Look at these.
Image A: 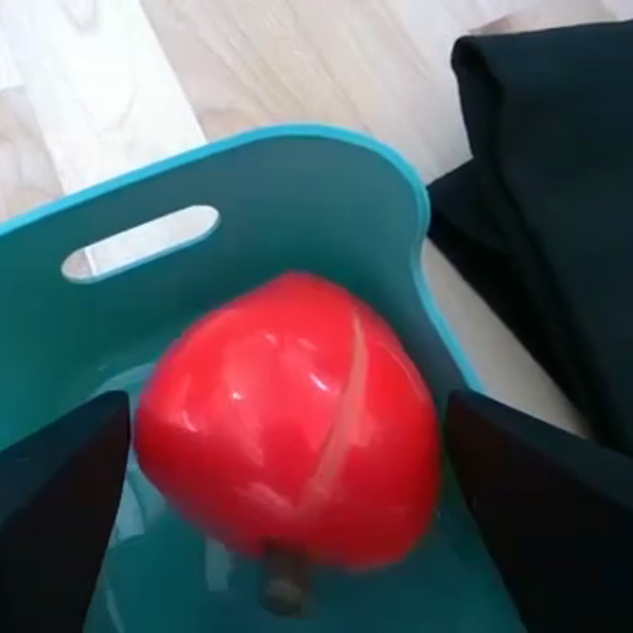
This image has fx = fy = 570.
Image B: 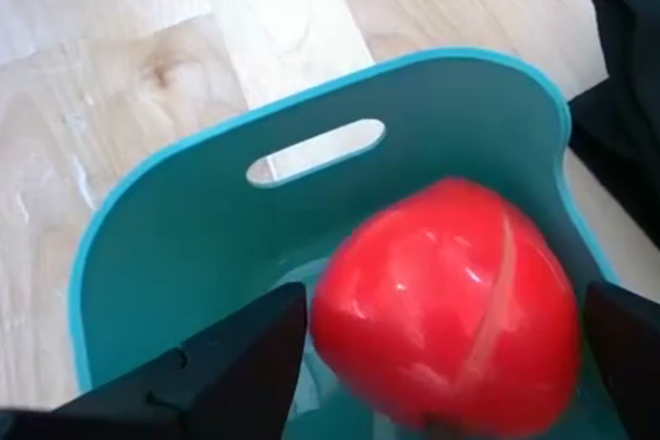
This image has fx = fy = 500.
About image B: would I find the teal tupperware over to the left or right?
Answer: Left
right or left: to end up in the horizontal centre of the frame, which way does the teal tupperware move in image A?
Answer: Right
